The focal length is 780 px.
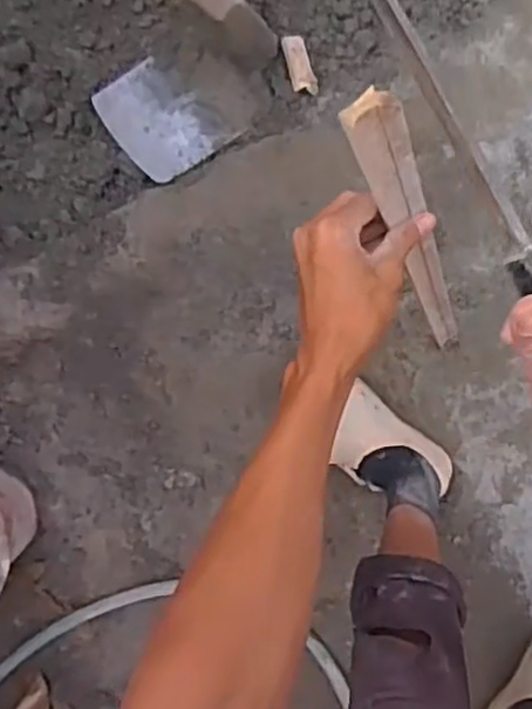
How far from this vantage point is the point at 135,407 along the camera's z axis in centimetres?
122.7

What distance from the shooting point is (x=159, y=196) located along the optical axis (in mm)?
1120

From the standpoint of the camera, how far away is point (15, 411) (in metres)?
1.270

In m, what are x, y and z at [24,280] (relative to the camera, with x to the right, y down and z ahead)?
(-0.341, -0.107, 1.152)

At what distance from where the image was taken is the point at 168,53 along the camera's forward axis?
1162 mm

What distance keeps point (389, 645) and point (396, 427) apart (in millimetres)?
422

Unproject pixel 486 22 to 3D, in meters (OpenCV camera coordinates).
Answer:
(0.314, -0.470, 1.061)

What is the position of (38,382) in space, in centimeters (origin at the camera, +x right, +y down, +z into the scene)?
(-34.4, 4.2, 123.4)

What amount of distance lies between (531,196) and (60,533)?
36.06 inches

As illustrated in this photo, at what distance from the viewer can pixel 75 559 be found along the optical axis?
131.2cm

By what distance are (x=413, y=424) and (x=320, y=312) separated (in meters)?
0.683

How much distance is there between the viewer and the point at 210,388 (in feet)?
3.983

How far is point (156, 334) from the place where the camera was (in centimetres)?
118.5

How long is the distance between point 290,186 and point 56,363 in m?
0.441

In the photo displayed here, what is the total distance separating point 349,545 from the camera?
1215mm

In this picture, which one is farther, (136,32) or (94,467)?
(94,467)

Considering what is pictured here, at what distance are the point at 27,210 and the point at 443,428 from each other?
0.703m

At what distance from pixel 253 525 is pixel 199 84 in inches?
34.64

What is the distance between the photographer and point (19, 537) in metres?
1.251
